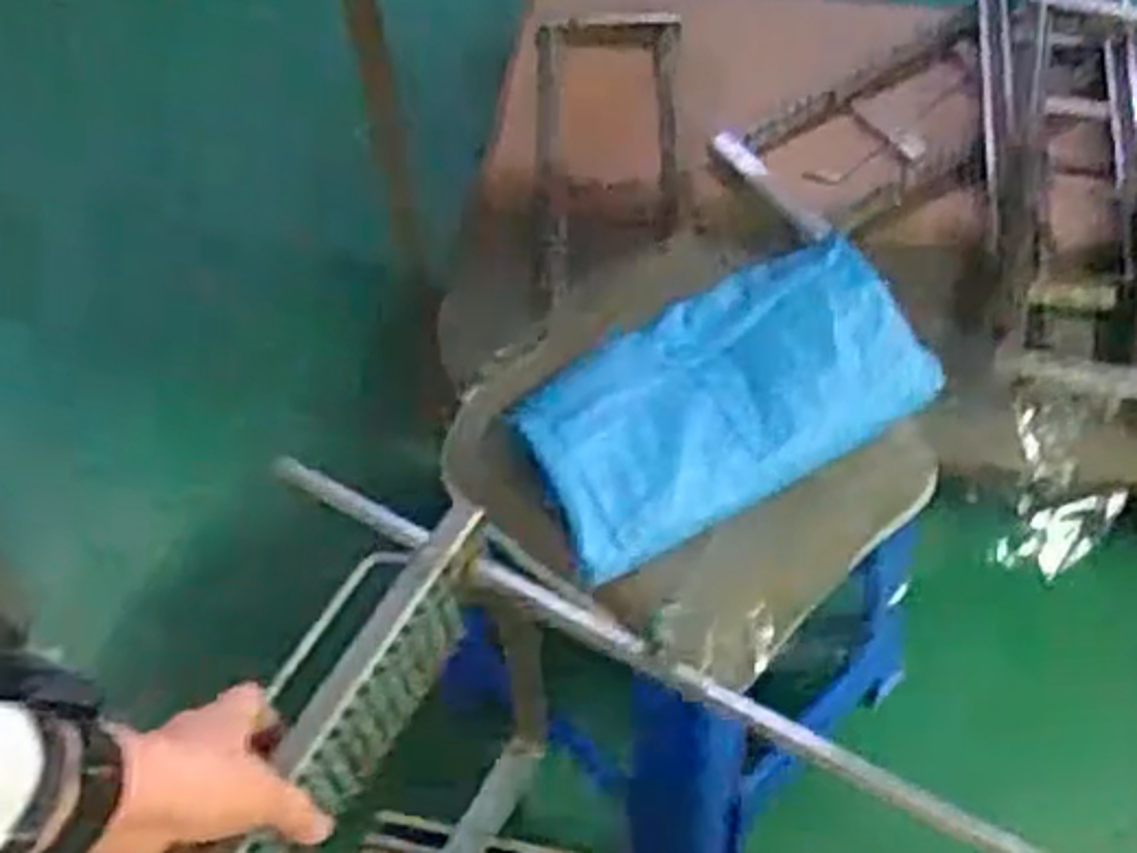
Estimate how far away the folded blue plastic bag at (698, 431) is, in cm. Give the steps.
Opposite edges: (544, 494), (897, 300)
True size ≈ 30.5 cm
Size in pixels = sqrt((897 - 544)^2 + (494 - 300)^2) = 403 px
Focal length ≈ 1410 px
Depth = focal length * true size / size in pixels = 1410 * 30.5 / 403 = 106.7 cm
